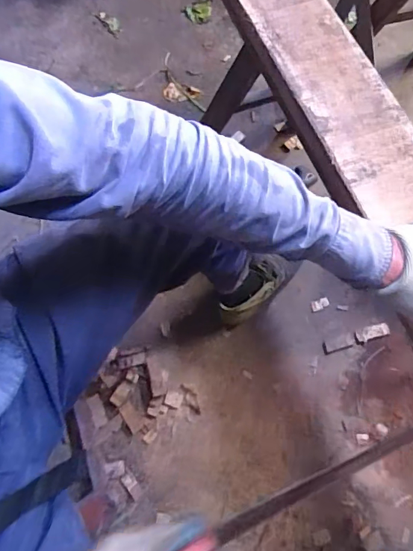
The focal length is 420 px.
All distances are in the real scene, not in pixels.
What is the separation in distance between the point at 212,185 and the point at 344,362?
68.3 cm

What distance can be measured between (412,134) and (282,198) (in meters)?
0.243

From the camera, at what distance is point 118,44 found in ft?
3.773

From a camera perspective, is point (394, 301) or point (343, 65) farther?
point (343, 65)

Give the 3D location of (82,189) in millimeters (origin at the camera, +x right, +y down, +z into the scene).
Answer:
(-88, -64, 305)

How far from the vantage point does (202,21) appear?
3.735ft

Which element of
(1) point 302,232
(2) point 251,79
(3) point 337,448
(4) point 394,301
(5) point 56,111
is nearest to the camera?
(5) point 56,111

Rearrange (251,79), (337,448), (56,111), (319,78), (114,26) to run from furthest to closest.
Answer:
1. (114,26)
2. (337,448)
3. (251,79)
4. (319,78)
5. (56,111)

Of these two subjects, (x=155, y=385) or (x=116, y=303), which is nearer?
(x=116, y=303)

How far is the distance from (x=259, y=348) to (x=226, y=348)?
70 millimetres

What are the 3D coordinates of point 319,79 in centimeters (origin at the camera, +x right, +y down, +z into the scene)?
(14.9, -25.7, 50.2)

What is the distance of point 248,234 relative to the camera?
1.276 ft

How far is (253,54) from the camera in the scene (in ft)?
1.856

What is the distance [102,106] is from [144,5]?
1124 millimetres

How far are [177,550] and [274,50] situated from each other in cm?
53.8

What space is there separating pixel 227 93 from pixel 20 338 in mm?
472

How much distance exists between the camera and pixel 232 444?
901 mm

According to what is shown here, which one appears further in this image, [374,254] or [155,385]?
[155,385]

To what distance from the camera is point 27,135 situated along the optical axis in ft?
0.895

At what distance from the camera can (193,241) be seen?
0.522 m

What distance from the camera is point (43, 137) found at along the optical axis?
27.1 cm

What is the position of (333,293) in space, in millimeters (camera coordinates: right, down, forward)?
(282, 33, 939)

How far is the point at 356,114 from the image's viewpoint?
0.488 m
